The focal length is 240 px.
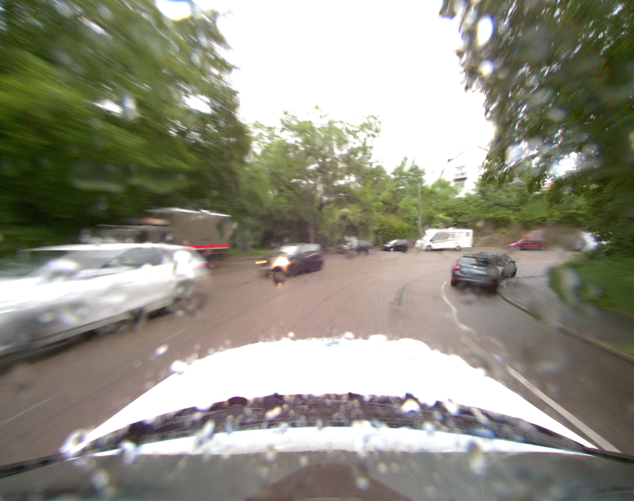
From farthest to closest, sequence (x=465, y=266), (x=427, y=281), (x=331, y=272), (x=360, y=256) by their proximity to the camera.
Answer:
(x=360, y=256) → (x=331, y=272) → (x=427, y=281) → (x=465, y=266)

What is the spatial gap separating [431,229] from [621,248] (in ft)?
65.5

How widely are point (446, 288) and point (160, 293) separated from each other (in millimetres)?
9500

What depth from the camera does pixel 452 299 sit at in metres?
7.59

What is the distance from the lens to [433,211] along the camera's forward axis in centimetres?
3841

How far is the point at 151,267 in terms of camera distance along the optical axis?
4869 mm

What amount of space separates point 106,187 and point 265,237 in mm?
18684

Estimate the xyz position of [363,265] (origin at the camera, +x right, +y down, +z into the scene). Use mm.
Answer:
(2898, 1084, 16454)

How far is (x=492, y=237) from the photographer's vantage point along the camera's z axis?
35978mm

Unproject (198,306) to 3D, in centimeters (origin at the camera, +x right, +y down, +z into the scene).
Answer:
(-304, 139, 588)

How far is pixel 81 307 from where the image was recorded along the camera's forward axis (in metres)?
3.68

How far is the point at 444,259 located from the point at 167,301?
74.6 ft

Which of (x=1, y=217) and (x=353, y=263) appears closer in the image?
(x=1, y=217)

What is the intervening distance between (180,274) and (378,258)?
60.2ft

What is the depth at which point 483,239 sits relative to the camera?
118 feet

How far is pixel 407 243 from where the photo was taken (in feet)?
95.2

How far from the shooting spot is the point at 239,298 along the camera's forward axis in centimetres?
665

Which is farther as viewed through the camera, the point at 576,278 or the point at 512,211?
the point at 512,211

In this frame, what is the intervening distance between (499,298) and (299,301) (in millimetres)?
6999

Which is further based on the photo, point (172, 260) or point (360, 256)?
point (360, 256)

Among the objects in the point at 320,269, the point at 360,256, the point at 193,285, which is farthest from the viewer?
the point at 360,256

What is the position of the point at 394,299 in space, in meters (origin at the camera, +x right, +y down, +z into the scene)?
(2.23, 1.50, 7.22)

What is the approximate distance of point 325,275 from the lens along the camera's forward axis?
444 inches
